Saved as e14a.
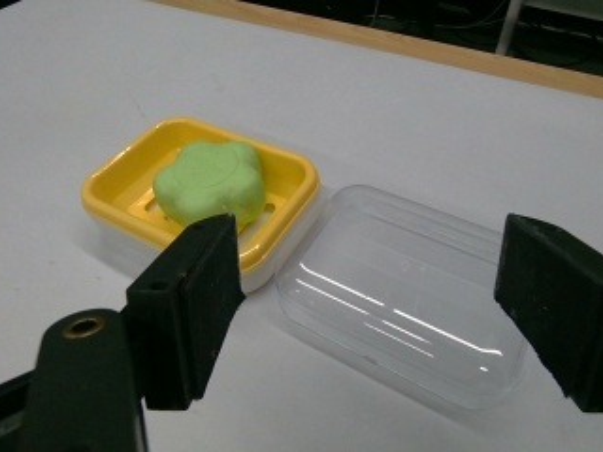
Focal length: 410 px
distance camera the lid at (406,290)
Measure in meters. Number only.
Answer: 0.227
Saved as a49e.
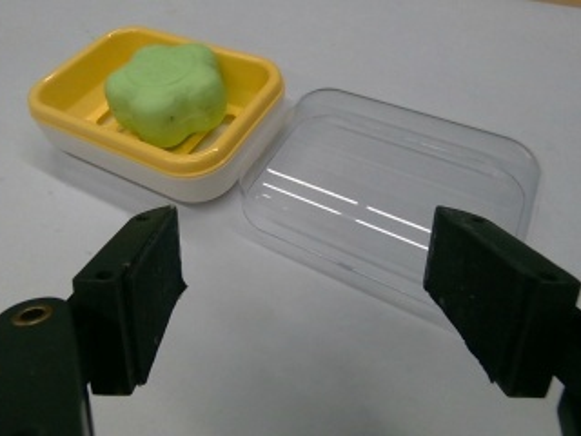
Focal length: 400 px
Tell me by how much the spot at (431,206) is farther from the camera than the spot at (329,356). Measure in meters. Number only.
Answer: 0.043
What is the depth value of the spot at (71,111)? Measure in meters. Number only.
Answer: 0.233
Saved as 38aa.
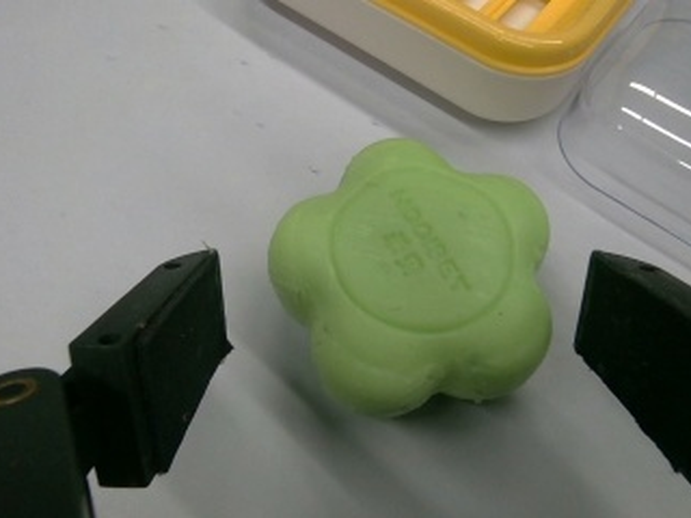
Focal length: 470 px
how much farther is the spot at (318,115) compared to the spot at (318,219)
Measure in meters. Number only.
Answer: 0.056
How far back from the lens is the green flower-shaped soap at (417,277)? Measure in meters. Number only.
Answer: 0.095
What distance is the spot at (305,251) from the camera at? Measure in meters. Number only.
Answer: 0.100
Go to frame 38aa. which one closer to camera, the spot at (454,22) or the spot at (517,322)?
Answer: spot at (517,322)
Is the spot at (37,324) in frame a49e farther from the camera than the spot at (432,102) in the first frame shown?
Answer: No
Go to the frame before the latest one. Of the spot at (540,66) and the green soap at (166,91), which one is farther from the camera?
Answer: spot at (540,66)
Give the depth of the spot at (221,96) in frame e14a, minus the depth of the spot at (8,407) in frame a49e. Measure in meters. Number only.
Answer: 0.324
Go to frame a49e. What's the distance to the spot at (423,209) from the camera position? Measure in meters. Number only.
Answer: 0.203
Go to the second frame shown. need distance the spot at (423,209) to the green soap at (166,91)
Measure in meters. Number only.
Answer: 0.143
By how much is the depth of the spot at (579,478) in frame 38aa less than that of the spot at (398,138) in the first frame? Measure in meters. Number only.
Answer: 0.204
